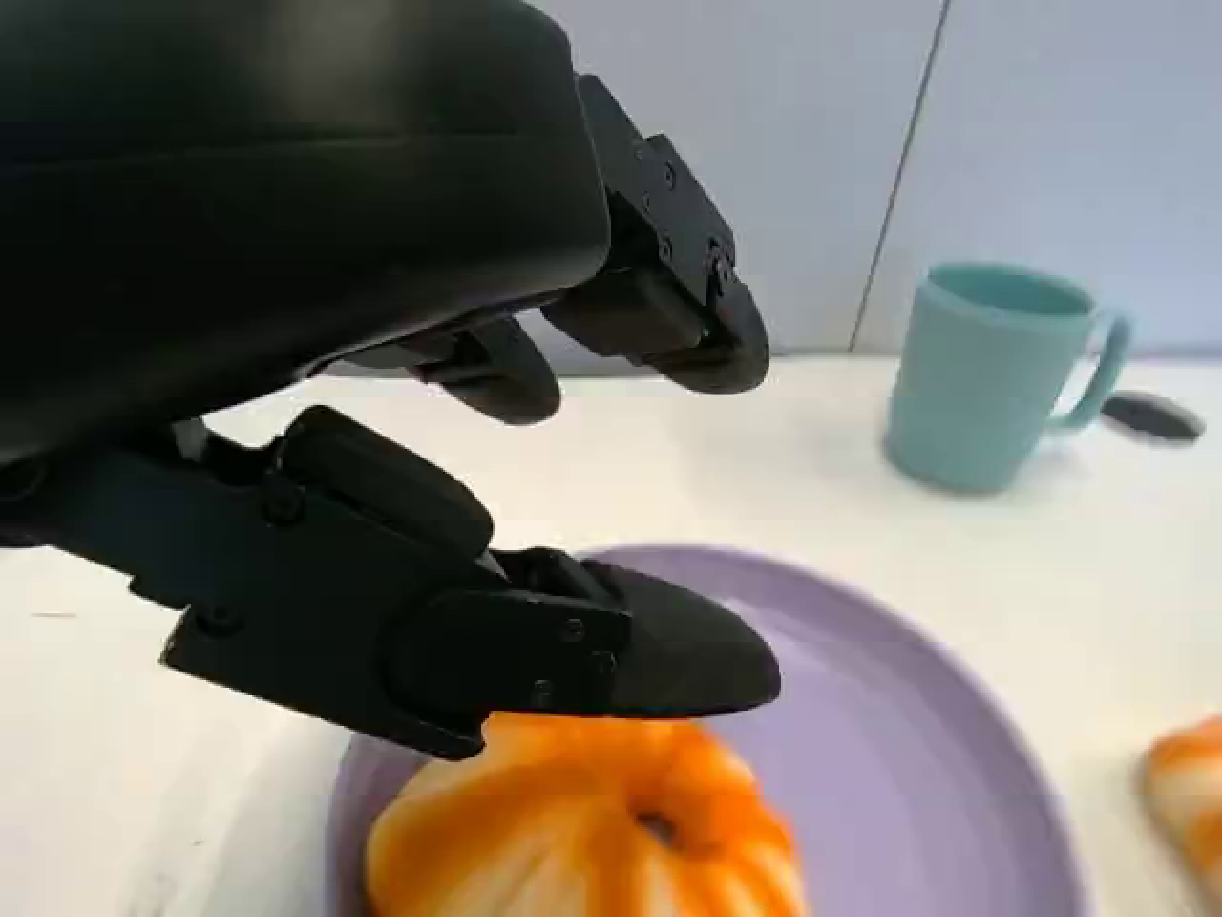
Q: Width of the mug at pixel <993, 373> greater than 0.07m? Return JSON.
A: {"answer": true}
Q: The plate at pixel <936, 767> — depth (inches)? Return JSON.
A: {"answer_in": 9.0}
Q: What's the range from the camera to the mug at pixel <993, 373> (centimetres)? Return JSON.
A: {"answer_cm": 31.8}
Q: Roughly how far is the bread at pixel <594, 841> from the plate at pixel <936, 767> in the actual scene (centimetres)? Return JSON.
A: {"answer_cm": 11.6}
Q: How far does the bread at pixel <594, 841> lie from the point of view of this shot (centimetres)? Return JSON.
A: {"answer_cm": 17.4}
